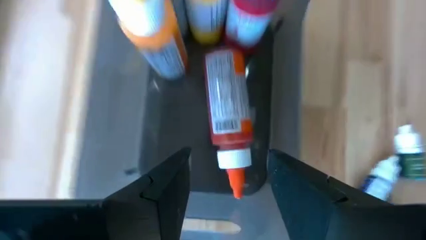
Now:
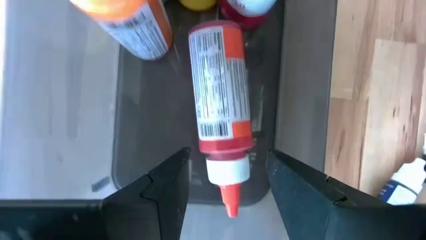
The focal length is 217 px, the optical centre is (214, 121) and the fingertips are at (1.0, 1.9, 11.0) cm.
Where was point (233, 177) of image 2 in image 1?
[239, 163]
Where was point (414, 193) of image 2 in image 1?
[390, 184]
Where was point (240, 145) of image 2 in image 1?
[244, 137]
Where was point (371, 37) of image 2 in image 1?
[344, 61]
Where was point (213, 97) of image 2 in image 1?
[225, 102]
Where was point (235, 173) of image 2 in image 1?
[240, 160]
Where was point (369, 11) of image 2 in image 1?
[340, 43]
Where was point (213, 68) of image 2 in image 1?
[224, 81]
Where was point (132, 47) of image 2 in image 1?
[160, 69]
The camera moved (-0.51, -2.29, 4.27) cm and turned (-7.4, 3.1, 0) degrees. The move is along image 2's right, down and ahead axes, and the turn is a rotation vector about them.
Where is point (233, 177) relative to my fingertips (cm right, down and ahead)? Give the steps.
In image 1: (239, 163)
Lens distortion: small
Corrected for the turn = (239, 163) rotated by (7.4, -3.1, 0) degrees = (227, 134)
Disparity in y = 134 − 177 = -43 px
Pixels from centre = 134 − 121 = 13 px
Depth = (focal length × move down − pixels from centre × move ahead) ÷ disparity = (217 × (-2.29) − 13 × 4.27) ÷ (-43) = (-496.93 − 55.51) ÷ (-43) = -552.44 ÷ (-43) = 12.8 cm
Right of the camera = (x − centre x) × depth ÷ focal length = (233 − 214) × 12.8 ÷ 217 = 1.1 cm
Down from the camera = (y − centre y) × depth ÷ focal length = (177 − 121) × 12.8 ÷ 217 = 3.3 cm
Offset = (right, down, depth) − fingertips = (1.1, 3.3, 12.8) − (1.0, 1.9, 11.0) = (0.1, 1.4, 1.8) cm
Between the fingers? no
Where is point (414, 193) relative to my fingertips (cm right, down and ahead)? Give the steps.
In image 1: (390, 184)
Lens distortion: small
Corrected for the turn = (390, 184) rotated by (7.4, -3.1, 0) degrees = (367, 153)
Disparity in x = 367 − 414 = -47 px
Pixels from centre = 367 − 214 = 153 px
Depth = (focal length × move right − pixels from centre × move ahead) ÷ disparity = (217 × (-0.51) − 153 × 4.27) ÷ (-47) = (-110.67 − 653.31) ÷ (-47) = -763.98 ÷ (-47) = 16.3 cm
Right of the camera ≈ 15.3 cm
Down from the camera ≈ 5.5 cm
Offset = (right, down, depth) − fingertips = (15.3, 5.5, 16.3) − (1.0, 1.9, 11.0) = (14.3, 3.6, 5.3) cm
Between the fingers? no
